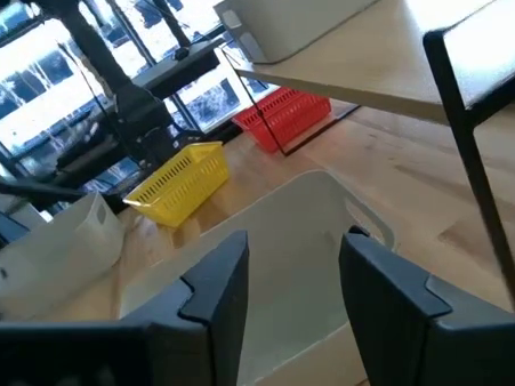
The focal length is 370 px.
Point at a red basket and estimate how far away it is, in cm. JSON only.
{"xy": [294, 110], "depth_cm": 58.0}
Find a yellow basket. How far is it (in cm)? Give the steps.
Position in the image: (167, 198)
Edge pixels: (147, 215), (222, 149)
Size in the image = sqrt((222 - 147)^2 + (215 - 149)^2) = 100 px
Real size ≈ 15.1 cm
Distance = focal length * real size / size in the image = 370 * 15.1 / 100 = 55.9 cm
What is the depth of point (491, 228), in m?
0.181
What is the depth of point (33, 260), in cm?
63.3
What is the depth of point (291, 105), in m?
0.583
